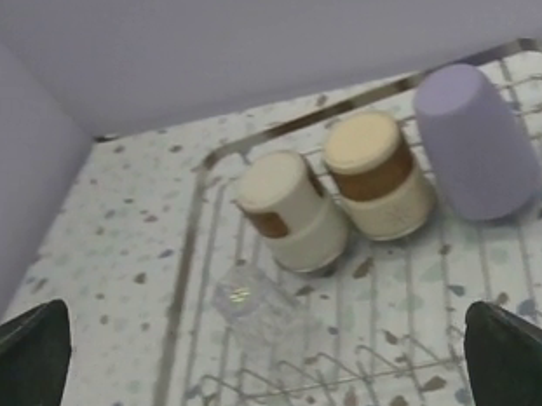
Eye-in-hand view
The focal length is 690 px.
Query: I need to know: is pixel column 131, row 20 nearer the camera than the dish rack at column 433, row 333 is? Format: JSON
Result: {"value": false}
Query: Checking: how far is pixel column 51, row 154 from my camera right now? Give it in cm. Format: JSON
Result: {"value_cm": 98}
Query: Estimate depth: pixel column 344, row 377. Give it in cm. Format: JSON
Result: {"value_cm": 54}
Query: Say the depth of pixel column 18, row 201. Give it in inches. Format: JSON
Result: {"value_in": 36}
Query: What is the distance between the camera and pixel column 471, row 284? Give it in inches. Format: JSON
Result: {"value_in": 21}
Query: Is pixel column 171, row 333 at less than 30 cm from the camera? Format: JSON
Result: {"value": false}
